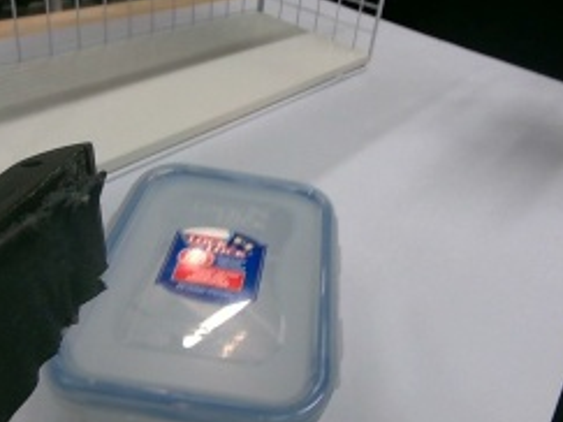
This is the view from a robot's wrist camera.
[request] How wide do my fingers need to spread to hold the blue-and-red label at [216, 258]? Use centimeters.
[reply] about 3.6 centimeters
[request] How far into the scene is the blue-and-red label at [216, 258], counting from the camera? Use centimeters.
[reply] about 19.1 centimeters
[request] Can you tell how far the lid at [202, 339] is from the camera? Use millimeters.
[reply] about 161 millimeters
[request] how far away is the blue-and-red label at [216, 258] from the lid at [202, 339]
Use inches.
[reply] about 1.4 inches
